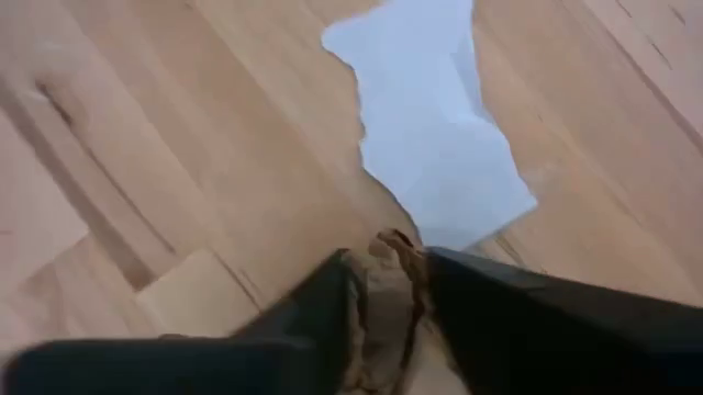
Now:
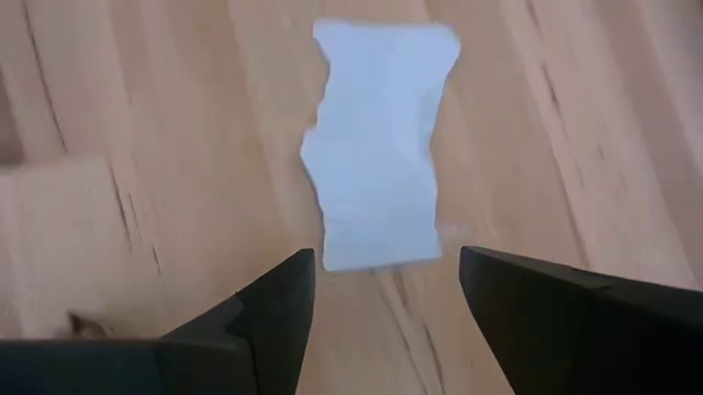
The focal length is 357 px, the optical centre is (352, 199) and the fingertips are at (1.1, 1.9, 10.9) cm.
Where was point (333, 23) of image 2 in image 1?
[339, 26]
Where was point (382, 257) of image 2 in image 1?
[479, 226]
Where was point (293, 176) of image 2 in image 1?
[364, 186]
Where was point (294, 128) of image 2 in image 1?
[348, 144]
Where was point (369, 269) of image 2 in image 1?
[475, 244]
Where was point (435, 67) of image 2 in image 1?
[454, 22]
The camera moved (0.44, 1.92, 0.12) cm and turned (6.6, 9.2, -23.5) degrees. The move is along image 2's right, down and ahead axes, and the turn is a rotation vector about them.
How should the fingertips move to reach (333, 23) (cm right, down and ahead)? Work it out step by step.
Same point in image 1: (339, 26)
Lens distortion: small
Without the rotation = (339, 26) rotated by (-6.6, -9.2, 23.5) degrees = (344, 70)
Disparity in y = 70 - 23 = 47 px
Pixels from centre = 70 - 199 = -129 px
Depth = (focal length · move down - pixels from centre · move ahead) / disparity = (357 · 1.92 - (-129) · 0.12) / 47 = (685.44 - (-15.48)) / 47 = 700.92 / 47 = 14.9 cm
Right of the camera = (x - centre x) · depth / focal length = (333 - 352) · 14.9 / 357 = -0.8 cm
Down from the camera = (y - centre y) · depth / focal length = (23 - 199) · 14.9 / 357 = -7.3 cm
From the fingertips = (right, down, depth) - fingertips = (-0.8, -7.3, 14.9) - (1.1, 1.9, 10.9) = (-1.9, -9.2, 4.0) cm
Between the fingers? no
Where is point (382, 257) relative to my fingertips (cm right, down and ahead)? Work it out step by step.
Same point in image 1: (479, 226)
Lens distortion: small
Without the rotation = (479, 226) rotated by (-6.6, -9.2, 23.5) degrees = (392, 301)
Disparity in y = 301 - 257 = 44 px
Pixels from centre = 301 - 199 = 102 px
Depth = (focal length · move down - pixels from centre · move ahead) / disparity = (357 · 1.92 - 102 · 0.12) / 44 = (685.44 - 12.24) / 44 = 673.2 / 44 = 15.3 cm
Right of the camera = (x - centre x) · depth / focal length = (382 - 352) · 15.3 / 357 = 1.3 cm
Down from the camera = (y - centre y) · depth / focal length = (257 - 199) · 15.3 / 357 = 2.5 cm
From the fingertips = (right, down, depth) - fingertips = (1.3, 2.5, 15.3) - (1.1, 1.9, 10.9) = (0.2, 0.6, 4.4) cm
Between the fingers? no
